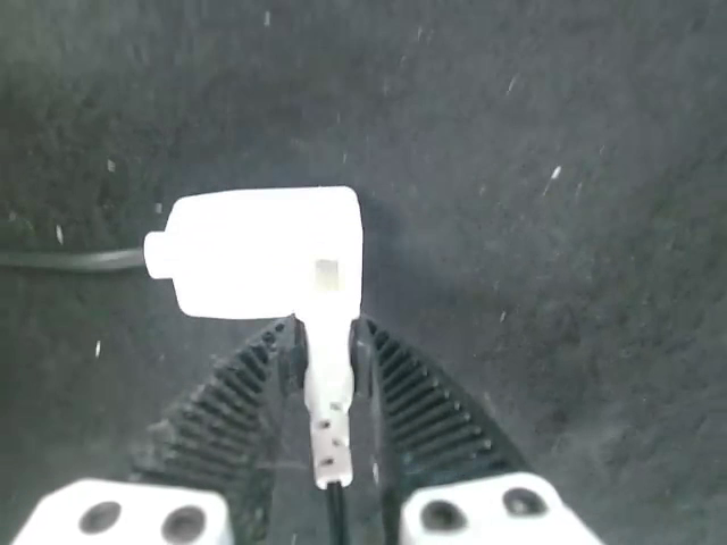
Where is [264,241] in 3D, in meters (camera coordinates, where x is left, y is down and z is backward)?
(0.023, -0.006, -0.128)

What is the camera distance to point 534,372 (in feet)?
0.53

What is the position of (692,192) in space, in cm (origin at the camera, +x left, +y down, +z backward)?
(-8.4, -1.8, -13.0)

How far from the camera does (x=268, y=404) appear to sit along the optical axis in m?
0.10

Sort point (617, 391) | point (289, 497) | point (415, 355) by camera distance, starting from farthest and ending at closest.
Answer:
point (289, 497), point (617, 391), point (415, 355)

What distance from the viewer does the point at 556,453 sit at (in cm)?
17.7

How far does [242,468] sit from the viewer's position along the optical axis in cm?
8.5

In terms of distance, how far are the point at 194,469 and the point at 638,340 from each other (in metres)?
0.13

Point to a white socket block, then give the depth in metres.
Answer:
(267, 253), 0.128 metres

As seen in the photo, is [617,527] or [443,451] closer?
[443,451]

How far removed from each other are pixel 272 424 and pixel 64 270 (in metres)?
0.09

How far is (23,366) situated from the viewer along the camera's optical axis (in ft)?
0.55

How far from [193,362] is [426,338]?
0.07m

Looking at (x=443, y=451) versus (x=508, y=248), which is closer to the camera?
(x=443, y=451)

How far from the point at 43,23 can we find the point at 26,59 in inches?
0.40

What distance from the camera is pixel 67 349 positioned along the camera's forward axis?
0.536 feet

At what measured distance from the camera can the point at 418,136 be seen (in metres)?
0.13

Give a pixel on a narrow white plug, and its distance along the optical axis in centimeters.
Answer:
(331, 392), 12.2 centimeters

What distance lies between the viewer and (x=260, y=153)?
0.13 meters
